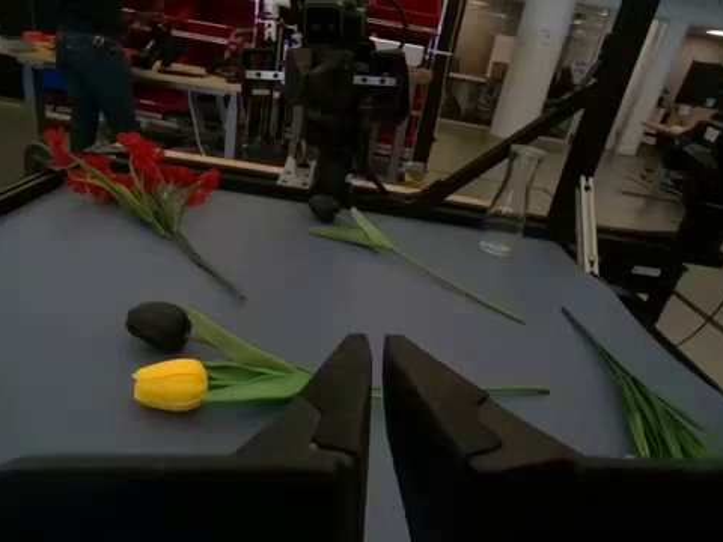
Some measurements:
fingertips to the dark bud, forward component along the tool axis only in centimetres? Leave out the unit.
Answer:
23.0
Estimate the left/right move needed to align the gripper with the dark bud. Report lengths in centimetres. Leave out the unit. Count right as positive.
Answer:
-14.1
